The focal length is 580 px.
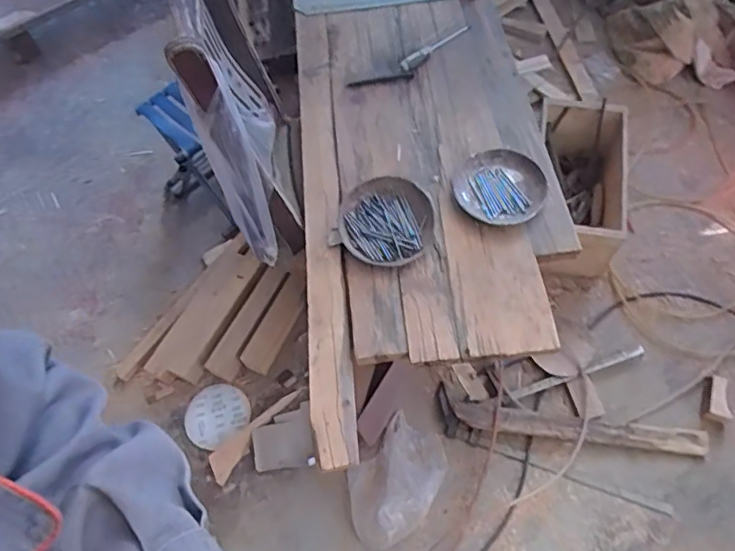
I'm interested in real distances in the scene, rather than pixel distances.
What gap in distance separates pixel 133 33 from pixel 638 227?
1804 millimetres

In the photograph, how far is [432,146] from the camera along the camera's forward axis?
1.287m

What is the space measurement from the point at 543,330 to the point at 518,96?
564 millimetres

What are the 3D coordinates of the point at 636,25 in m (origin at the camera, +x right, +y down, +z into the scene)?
(0.885, -0.820, 1.857)

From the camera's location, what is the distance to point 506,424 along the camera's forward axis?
140.0 cm

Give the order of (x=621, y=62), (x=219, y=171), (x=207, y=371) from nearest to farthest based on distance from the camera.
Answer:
(x=219, y=171), (x=207, y=371), (x=621, y=62)

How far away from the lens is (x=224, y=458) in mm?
1446

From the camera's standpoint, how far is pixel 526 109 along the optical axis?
51.46 inches

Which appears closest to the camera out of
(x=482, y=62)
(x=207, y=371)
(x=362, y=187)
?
(x=362, y=187)

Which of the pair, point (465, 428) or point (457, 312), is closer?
point (457, 312)

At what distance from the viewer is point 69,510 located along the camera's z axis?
11.98 inches

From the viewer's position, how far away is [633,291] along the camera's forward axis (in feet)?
5.105

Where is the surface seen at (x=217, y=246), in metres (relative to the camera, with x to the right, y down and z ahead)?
(-0.426, -0.082, 1.681)

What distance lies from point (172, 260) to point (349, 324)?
767 millimetres

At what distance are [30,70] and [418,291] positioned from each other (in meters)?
1.758

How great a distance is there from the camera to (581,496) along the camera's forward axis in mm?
1348

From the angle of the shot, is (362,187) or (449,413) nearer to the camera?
(362,187)

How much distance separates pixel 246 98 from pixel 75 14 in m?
1.322

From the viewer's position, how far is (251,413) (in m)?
1.503

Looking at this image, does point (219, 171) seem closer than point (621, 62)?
Yes

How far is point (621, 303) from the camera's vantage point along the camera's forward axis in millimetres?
1547

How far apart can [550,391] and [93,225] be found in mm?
1415

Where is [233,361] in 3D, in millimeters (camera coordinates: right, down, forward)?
(-347, 223, 1520)
